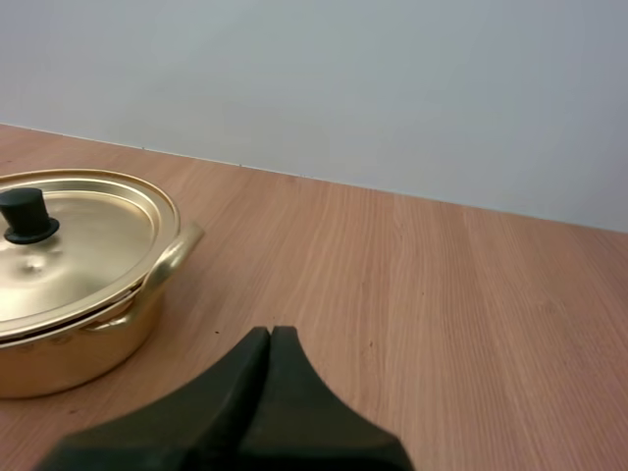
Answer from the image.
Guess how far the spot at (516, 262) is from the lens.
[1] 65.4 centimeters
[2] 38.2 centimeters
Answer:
[2] 38.2 centimeters
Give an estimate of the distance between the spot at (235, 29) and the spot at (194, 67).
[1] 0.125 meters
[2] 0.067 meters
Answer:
[2] 0.067 meters
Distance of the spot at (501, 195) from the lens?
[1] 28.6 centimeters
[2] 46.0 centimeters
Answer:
[2] 46.0 centimeters
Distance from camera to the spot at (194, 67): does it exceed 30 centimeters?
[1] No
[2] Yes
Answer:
[2] Yes
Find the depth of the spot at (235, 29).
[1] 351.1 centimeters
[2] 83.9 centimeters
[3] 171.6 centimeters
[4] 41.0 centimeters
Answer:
[4] 41.0 centimeters
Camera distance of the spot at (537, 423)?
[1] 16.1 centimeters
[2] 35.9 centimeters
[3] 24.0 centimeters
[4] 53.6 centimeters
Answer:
[3] 24.0 centimeters
